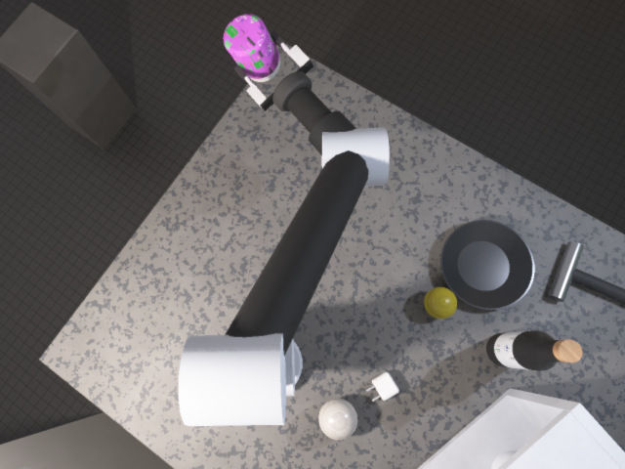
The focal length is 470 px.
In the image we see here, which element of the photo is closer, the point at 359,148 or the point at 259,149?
the point at 359,148

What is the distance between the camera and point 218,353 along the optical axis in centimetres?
44.9

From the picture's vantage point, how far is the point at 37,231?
1.603 meters

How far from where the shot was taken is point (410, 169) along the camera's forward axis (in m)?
0.960

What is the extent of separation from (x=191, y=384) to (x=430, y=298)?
0.530 meters

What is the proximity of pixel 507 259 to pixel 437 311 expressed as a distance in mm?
183

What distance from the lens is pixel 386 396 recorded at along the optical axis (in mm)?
836

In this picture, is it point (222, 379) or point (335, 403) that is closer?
point (222, 379)

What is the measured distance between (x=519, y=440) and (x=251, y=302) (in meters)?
0.594

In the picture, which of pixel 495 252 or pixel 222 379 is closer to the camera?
pixel 222 379

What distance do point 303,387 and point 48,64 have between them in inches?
42.91

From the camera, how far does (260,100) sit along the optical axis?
0.773 meters

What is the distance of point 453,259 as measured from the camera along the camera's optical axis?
0.910 meters

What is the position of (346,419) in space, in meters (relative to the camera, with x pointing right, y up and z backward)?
(0.055, -0.307, -0.791)

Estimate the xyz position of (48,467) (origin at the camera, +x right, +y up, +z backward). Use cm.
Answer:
(-57.5, -50.7, -99.4)

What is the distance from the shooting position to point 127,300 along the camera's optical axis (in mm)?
900

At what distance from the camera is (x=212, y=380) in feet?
1.428
